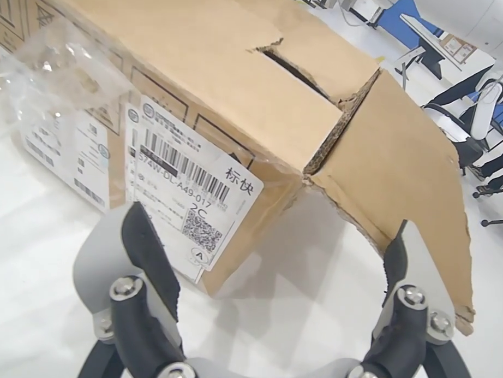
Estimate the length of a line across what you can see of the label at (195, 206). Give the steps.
True size ≈ 8.1 cm
Edges: (126, 156), (233, 234)
Size in pixels = sqrt((233 - 126)^2 + (234 - 156)^2) = 132 px
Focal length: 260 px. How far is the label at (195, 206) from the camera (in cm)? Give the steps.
Distance = focal length * true size / size in pixels = 260 * 8.1 / 132 = 16.0 cm
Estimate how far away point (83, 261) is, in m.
0.082
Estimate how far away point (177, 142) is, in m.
0.132
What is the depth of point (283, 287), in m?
0.280
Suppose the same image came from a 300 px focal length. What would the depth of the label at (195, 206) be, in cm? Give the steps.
Distance = focal length * true size / size in pixels = 300 * 8.1 / 132 = 18.4 cm
